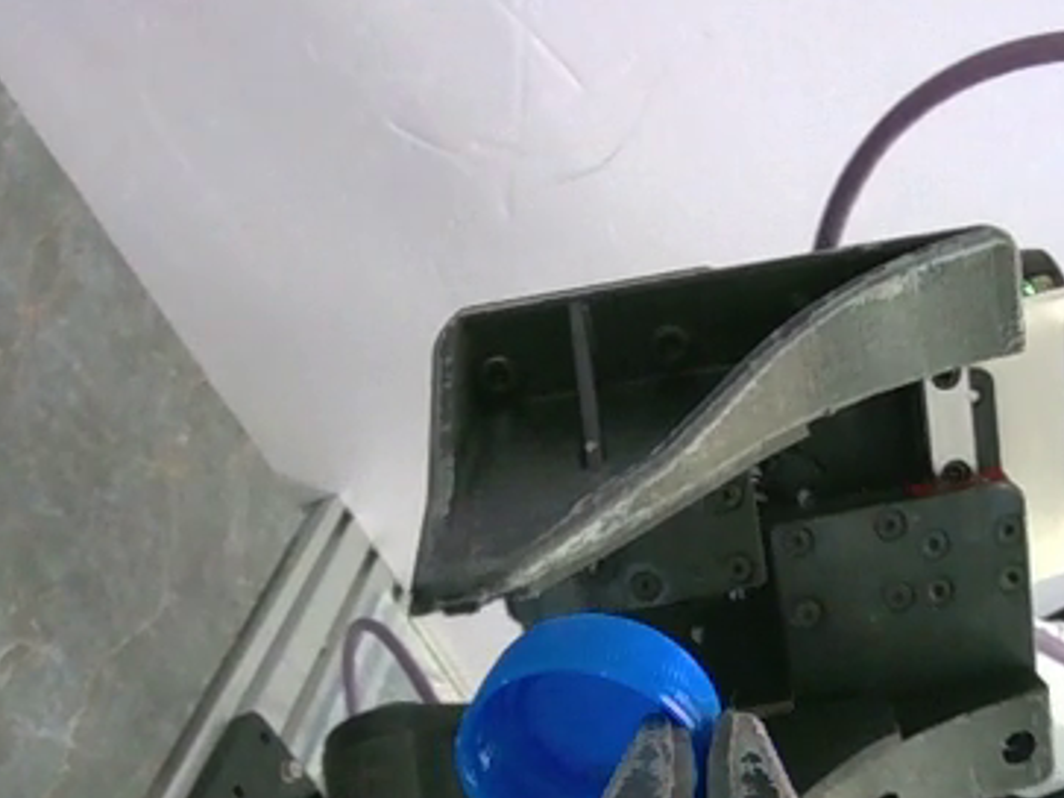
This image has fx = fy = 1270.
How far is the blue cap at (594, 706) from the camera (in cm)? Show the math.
Real span ≈ 3.1 cm
Endpoints: (466, 788), (684, 650)
Span in the image = sqrt((684 - 466)^2 + (788 - 650)^2) = 258 px
Depth = focal length * real span / span in the image = 1270 * 3.1 / 258 = 15.3 cm
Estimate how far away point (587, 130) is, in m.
0.664
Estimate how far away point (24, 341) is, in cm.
56.2
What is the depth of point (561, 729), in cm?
14.4
